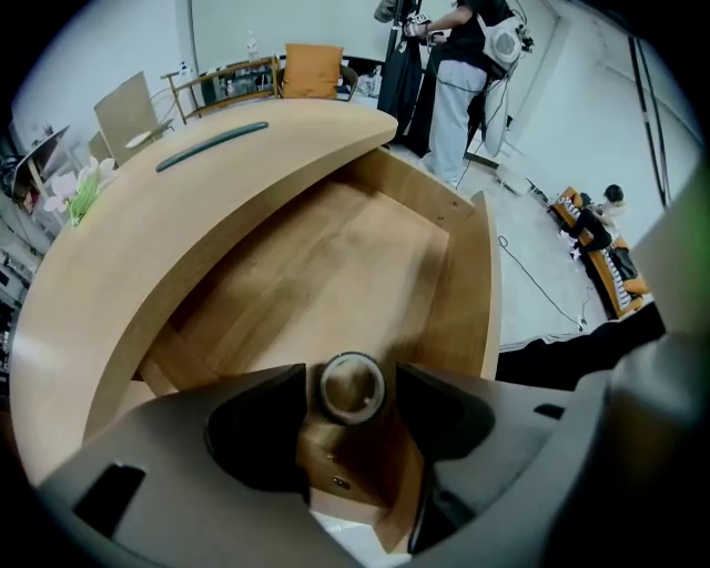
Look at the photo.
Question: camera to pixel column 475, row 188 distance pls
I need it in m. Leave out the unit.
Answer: 1.17

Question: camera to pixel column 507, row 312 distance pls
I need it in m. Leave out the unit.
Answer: 0.59

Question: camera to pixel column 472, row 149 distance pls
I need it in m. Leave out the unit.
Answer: 1.46

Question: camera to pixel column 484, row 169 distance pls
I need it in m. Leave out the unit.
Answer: 1.57

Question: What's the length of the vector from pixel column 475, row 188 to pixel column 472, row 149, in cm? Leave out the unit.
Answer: 92

